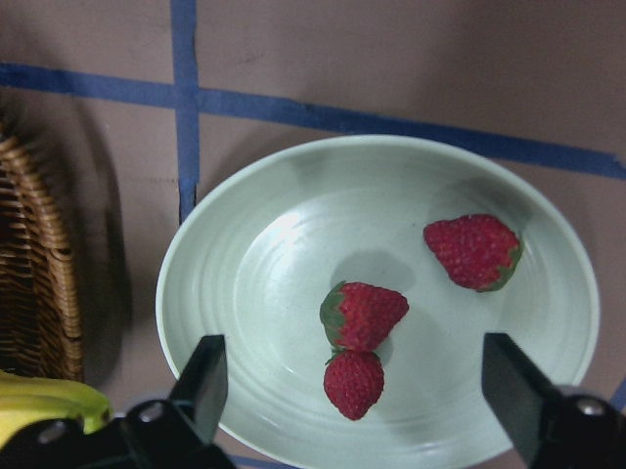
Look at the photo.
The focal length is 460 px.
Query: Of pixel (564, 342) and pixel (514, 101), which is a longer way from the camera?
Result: pixel (564, 342)
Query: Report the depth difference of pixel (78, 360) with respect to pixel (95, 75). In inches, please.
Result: 1.2
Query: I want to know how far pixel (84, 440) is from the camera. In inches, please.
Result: 3.7
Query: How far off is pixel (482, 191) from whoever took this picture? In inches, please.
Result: 7.0
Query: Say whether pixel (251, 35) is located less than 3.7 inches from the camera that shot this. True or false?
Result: false
